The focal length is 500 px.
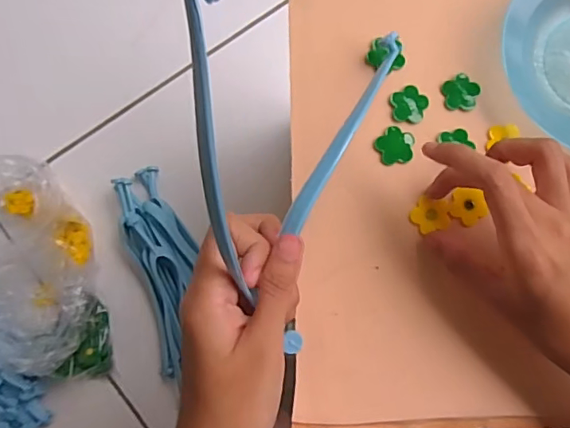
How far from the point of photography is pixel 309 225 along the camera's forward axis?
0.295 metres

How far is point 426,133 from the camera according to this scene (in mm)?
295

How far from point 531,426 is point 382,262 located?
125mm

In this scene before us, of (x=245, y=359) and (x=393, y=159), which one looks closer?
(x=245, y=359)

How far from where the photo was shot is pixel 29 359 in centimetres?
48.7

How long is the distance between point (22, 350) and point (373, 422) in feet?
1.128

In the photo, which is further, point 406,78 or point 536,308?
point 406,78

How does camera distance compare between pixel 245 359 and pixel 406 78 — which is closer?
pixel 245 359

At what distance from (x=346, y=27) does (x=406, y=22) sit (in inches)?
1.47

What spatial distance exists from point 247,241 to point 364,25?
0.503 feet

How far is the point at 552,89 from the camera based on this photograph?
0.930 feet

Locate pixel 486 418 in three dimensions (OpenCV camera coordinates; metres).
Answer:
(0.116, 0.117, 0.277)

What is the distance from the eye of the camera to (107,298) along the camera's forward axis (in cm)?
55.4

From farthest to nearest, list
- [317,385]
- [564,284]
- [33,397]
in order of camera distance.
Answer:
[33,397] > [317,385] > [564,284]

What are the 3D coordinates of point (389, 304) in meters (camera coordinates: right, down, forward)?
(0.063, 0.053, 0.291)

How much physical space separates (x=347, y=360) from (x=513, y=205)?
13.2 centimetres

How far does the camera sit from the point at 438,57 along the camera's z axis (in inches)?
11.57

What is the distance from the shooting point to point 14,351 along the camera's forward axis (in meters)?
0.492

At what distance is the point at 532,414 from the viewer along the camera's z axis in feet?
0.890

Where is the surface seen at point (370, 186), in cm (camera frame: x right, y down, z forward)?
(5.3, -1.6, 29.8)

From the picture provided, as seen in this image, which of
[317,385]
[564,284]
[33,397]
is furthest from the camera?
[33,397]

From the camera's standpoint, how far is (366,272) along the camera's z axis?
0.962 feet

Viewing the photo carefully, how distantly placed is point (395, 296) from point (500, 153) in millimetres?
103
